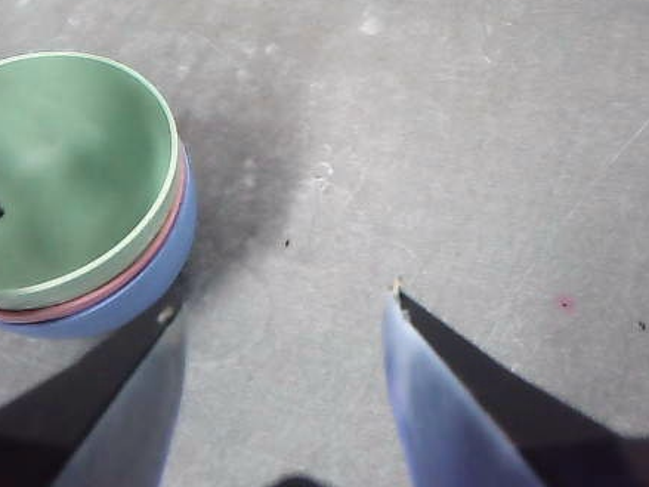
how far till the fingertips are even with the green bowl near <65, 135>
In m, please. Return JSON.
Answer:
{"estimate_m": 0.276}
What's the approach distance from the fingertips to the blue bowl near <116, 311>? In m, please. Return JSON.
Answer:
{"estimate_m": 0.180}
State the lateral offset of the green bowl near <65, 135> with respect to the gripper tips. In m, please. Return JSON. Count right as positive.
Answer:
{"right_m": -0.135}
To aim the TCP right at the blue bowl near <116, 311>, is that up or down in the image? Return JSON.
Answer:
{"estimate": "down"}
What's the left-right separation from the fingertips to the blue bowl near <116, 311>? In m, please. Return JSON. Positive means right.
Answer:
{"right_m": -0.087}
